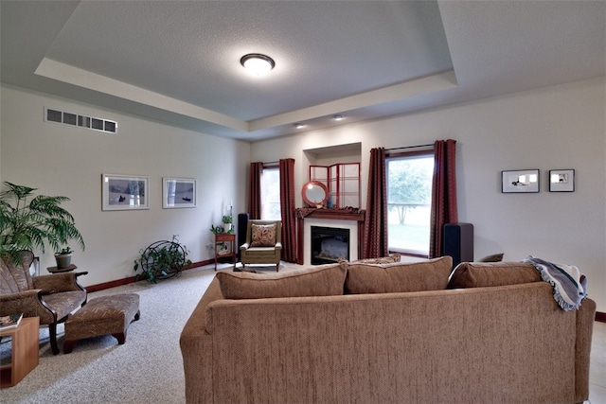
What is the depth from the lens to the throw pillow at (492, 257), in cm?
205.1
